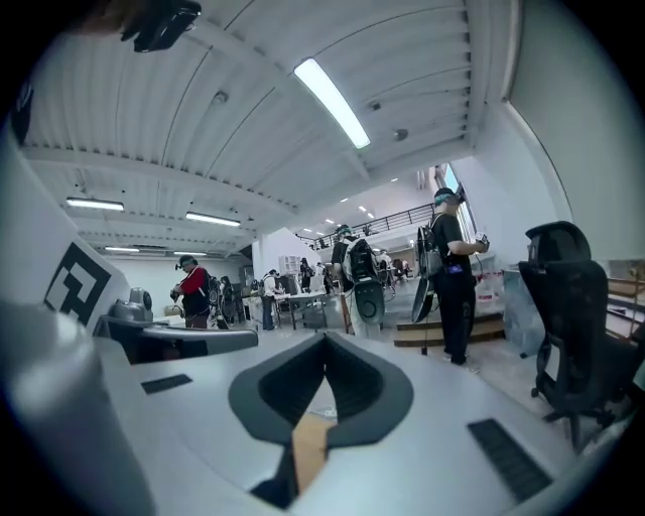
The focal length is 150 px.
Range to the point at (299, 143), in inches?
68.7 inches.

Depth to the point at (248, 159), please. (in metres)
I'd estimate 1.809 metres.

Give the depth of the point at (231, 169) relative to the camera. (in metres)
Somewhere near 1.892 metres.

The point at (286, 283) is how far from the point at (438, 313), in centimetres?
I get 359.9 centimetres.

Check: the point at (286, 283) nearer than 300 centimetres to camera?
No

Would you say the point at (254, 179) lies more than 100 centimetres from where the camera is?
Yes

